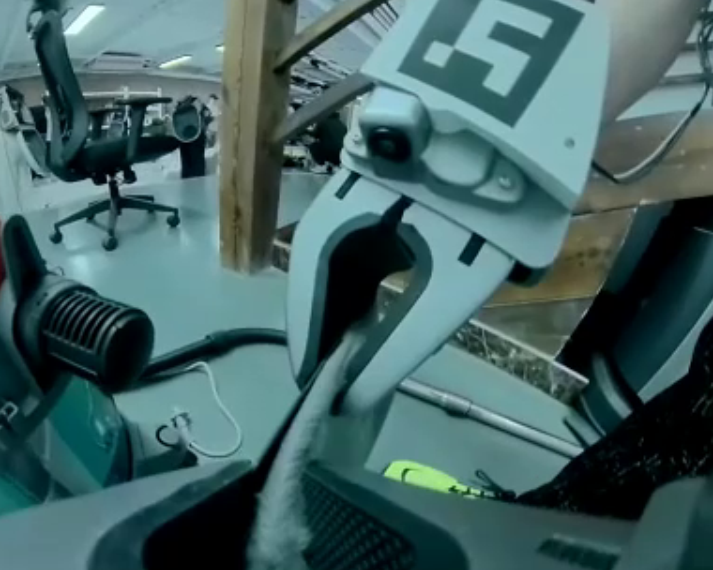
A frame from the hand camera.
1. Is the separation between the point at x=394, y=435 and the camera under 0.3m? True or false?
False
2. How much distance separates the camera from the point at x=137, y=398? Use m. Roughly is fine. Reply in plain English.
Somewhere near 0.41m.
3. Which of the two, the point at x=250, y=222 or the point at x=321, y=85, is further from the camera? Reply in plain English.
That's the point at x=321, y=85.
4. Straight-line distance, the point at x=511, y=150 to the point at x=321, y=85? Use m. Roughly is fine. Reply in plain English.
About 4.84m apart.
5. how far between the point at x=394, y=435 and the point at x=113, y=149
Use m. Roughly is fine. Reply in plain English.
Roughly 1.42m.
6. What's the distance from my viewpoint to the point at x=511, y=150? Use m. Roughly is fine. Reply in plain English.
Roughly 0.10m from the viewpoint.
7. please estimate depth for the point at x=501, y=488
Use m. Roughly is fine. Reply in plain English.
Looks like 0.47m.
